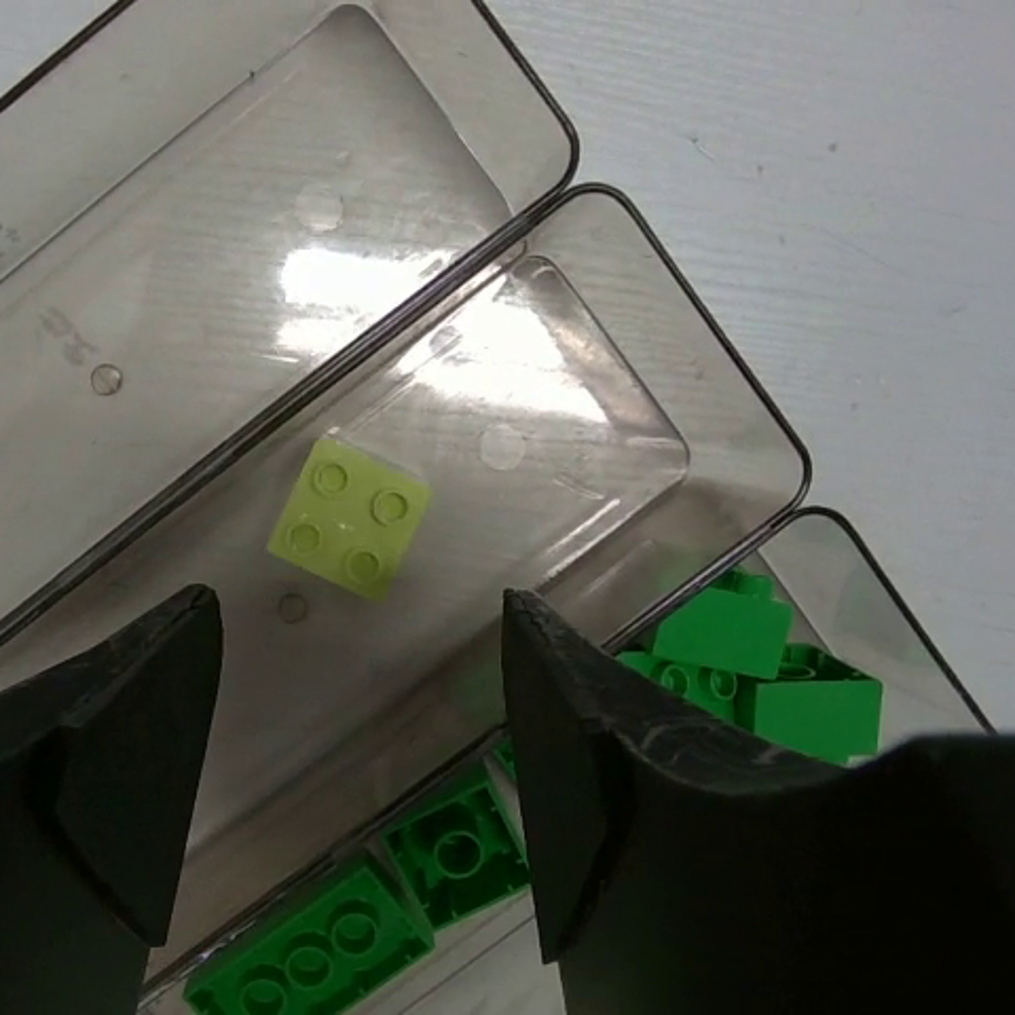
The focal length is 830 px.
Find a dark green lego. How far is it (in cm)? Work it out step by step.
Position in the image: (457, 855)
Edge pixels: (404, 878), (508, 826)
Apparent size = sqrt((508 - 404)^2 + (878 - 826)^2) = 116 px
Physical size: about 3.0 cm
Depth = focal length * physical size / apparent size = 830 * 3.0 / 116 = 21.5 cm
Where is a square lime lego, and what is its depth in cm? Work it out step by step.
Position in the image: (354, 512)
Edge pixels: (323, 578), (377, 461)
Apparent size = sqrt((377 - 323)^2 + (578 - 461)^2) = 129 px
Physical size: about 3.2 cm
Depth = focal length * physical size / apparent size = 830 * 3.2 / 129 = 20.6 cm
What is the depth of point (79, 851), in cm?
8.3
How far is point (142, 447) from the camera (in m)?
0.222
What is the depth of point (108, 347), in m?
0.219
